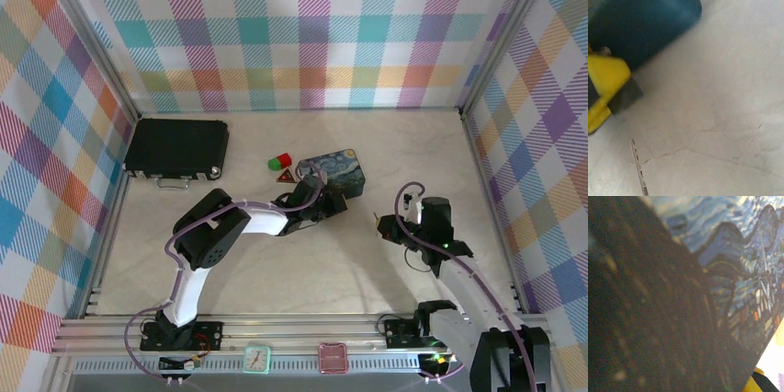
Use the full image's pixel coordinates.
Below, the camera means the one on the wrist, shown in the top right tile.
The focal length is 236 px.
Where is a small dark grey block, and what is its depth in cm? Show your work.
Position in the image: (625, 97)
Endpoints: (610, 108), (638, 85)
Size in pixels = √((638 − 610)² + (108 − 85)²) = 36 px
Actual size ≈ 3.1 cm
Depth = focal length × actual size / size in pixels = 236 × 3.1 / 36 = 20.3 cm
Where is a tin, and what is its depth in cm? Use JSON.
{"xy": [636, 15], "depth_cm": 17.8}
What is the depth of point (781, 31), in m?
0.160
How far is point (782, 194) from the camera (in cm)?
14.5
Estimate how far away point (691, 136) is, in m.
0.194
